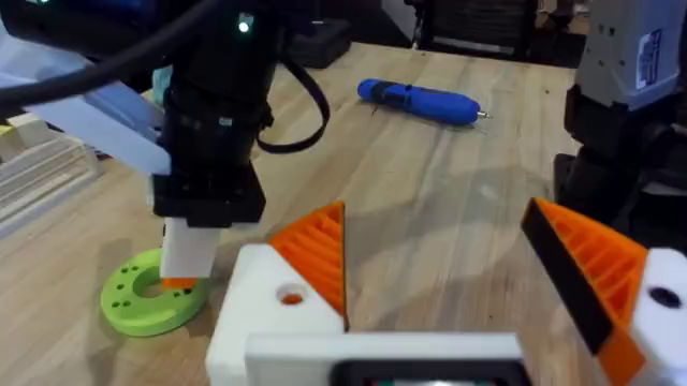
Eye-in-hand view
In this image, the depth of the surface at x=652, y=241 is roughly 405 millimeters.
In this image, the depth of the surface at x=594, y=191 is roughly 406 millimeters.
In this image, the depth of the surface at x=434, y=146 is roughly 564 millimeters.
